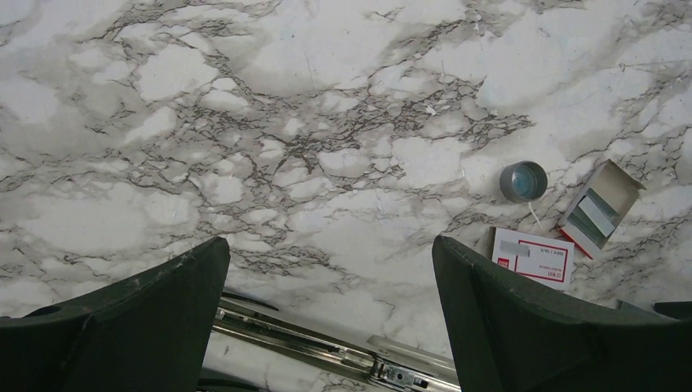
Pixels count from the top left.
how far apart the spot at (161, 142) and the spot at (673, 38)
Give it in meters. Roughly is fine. 0.45 meters.
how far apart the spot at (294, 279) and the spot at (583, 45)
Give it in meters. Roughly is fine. 0.32 meters.
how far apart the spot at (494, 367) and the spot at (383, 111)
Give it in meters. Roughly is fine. 0.22 meters.
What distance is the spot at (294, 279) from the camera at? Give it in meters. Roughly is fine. 0.26 meters.
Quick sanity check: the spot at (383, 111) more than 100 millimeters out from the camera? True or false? True.
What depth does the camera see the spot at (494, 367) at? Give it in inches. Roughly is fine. 4 inches.
